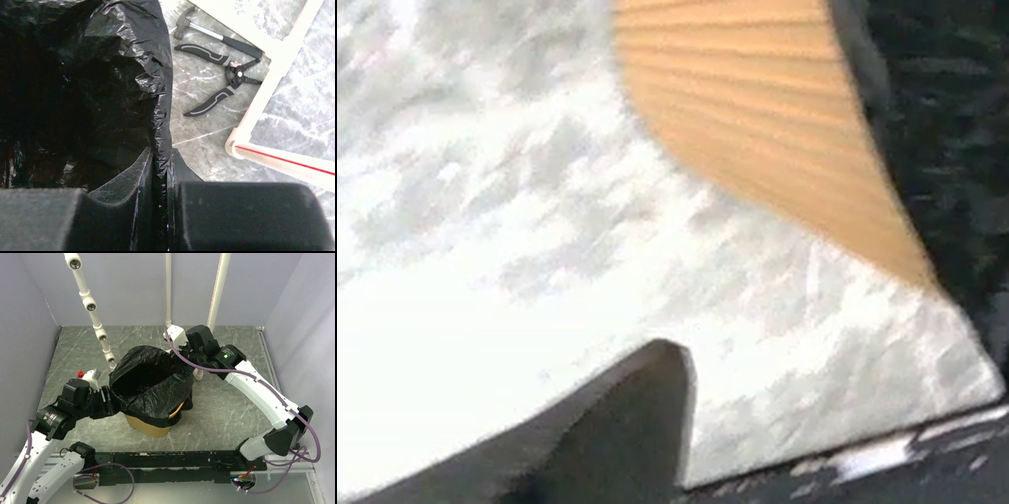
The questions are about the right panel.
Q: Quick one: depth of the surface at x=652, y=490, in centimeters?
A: 13.1
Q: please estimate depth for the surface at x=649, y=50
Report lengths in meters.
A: 0.284
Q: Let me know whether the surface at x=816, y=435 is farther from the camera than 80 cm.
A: No
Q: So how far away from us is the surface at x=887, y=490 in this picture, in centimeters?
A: 37.4
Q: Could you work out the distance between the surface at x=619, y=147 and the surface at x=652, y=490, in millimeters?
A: 203
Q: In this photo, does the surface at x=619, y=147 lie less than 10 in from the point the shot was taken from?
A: No
